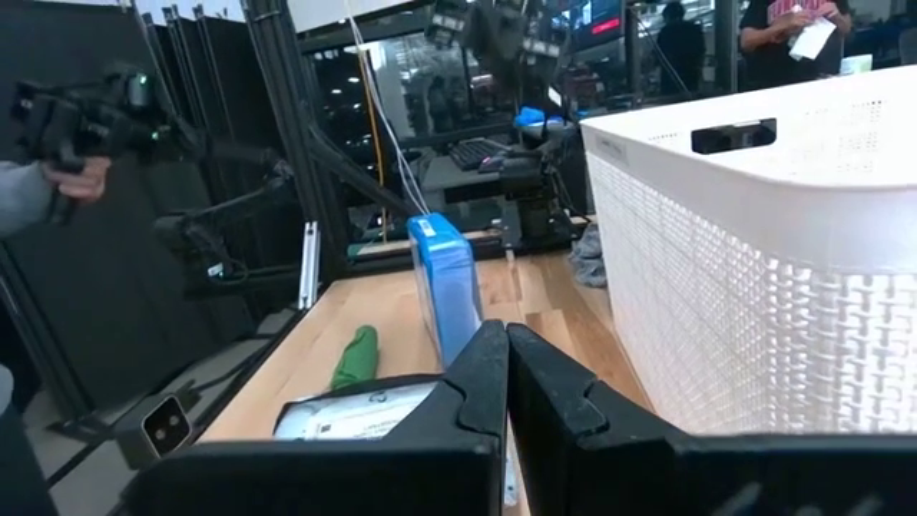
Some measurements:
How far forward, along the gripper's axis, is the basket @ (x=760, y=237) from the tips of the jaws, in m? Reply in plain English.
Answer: In the gripper's forward direction, the gap from the tips to the basket @ (x=760, y=237) measures 0.043 m.
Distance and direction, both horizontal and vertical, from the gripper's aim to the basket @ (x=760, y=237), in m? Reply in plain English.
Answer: To aim the arm at the basket @ (x=760, y=237), jog it 0.082 m to the right and 0.011 m up.
